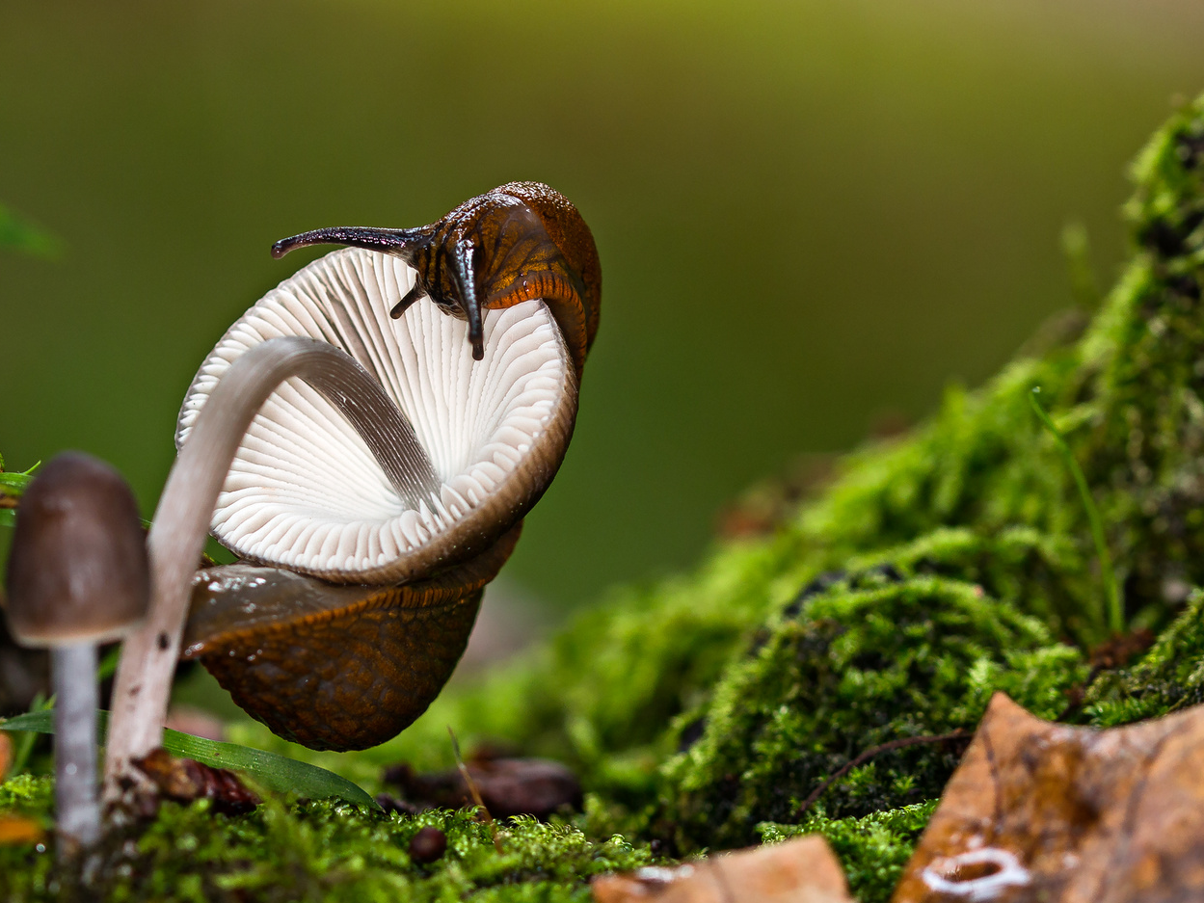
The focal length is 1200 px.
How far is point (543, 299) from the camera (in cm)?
12.7
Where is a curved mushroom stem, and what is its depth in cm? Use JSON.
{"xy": [199, 516], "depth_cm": 11.6}
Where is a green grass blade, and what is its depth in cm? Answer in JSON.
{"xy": [225, 757], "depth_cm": 13.2}
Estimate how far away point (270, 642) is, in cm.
12.1
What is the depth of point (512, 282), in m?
0.123
